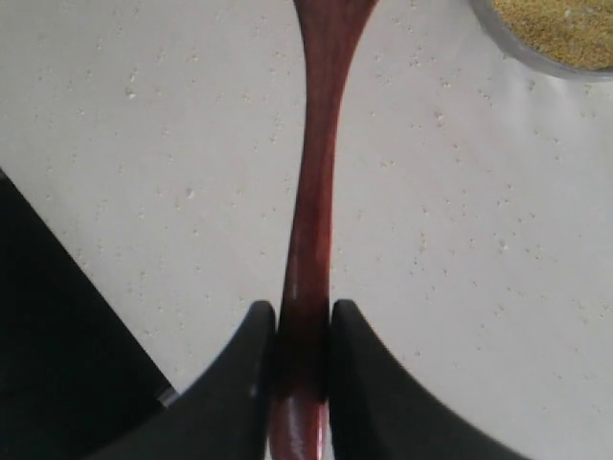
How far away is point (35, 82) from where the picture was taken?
12.20 inches

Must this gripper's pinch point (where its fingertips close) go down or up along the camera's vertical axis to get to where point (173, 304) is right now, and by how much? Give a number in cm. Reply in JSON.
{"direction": "down", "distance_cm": 3.2}

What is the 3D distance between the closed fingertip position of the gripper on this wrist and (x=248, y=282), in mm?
201

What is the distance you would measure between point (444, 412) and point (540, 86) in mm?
276

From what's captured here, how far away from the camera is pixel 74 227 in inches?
12.55

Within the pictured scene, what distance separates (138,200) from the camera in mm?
315

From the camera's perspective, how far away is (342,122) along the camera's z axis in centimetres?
30.3

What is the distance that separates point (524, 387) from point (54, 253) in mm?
327

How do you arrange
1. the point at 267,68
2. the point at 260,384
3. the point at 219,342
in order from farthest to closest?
the point at 219,342 > the point at 267,68 > the point at 260,384

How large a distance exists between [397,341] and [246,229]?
0.413 ft

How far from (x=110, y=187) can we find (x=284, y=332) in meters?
0.247

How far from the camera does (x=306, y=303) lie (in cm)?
10.6

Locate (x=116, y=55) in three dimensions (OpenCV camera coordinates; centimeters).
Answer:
(-12.1, -9.9, 30.5)

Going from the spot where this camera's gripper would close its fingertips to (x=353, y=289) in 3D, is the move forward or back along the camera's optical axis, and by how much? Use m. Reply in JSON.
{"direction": "forward", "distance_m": 0.194}

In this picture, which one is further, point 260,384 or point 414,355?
point 414,355

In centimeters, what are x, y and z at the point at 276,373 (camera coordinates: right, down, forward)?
(-0.6, 3.6, 10.3)

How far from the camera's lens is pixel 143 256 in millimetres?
319

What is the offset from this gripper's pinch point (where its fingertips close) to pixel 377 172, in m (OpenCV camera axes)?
(0.048, -0.056, 0.185)

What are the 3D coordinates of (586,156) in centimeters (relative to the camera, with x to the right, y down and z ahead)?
(17.6, -3.3, 29.8)

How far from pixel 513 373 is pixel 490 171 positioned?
0.444 feet

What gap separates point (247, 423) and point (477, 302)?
274 millimetres

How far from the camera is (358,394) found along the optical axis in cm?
7.8

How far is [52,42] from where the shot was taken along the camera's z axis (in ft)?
1.006

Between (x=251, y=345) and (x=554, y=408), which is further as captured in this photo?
(x=554, y=408)

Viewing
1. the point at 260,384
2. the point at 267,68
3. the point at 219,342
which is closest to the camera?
the point at 260,384

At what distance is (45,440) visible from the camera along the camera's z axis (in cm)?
32.8

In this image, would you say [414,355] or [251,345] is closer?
[251,345]
